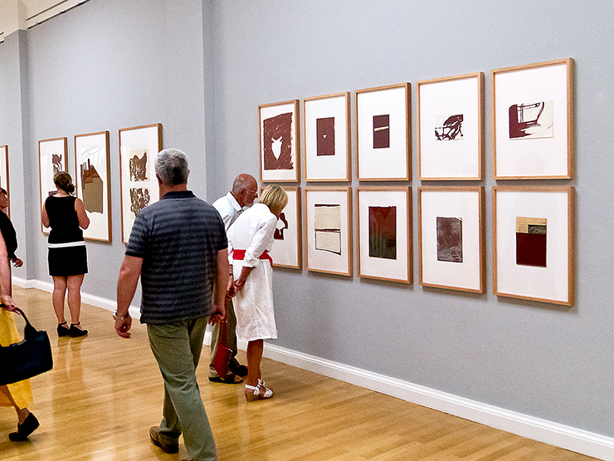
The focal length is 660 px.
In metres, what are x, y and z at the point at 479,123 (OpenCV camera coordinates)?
(1.22, -0.76, 4.65)

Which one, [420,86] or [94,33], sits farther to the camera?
[94,33]

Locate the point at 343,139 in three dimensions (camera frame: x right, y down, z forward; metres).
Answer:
(0.32, -0.80, 5.75)

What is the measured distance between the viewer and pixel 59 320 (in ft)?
25.9

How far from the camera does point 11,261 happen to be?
32.4 ft

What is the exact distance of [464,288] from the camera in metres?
4.88

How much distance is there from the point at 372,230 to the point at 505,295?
4.39 ft

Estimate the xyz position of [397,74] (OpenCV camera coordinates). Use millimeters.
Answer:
(730, -1265, 5283)

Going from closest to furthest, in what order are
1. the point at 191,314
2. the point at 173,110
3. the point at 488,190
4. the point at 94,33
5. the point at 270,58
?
1. the point at 191,314
2. the point at 488,190
3. the point at 270,58
4. the point at 173,110
5. the point at 94,33

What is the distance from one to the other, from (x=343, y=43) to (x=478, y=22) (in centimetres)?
140

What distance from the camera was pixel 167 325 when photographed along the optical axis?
3.89 m

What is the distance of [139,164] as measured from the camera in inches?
341

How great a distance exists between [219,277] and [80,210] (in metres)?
4.15

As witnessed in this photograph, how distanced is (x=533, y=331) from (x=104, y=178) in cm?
684

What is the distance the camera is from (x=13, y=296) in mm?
11184

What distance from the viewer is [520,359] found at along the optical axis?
4.59m

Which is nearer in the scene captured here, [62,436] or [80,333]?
[62,436]

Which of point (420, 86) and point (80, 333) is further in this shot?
point (80, 333)

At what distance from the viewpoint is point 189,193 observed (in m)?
4.02

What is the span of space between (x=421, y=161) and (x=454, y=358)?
1511 millimetres

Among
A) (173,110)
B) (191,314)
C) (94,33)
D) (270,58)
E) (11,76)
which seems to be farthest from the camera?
(11,76)

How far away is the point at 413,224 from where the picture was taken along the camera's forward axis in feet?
17.2

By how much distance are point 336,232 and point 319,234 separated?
0.77 ft
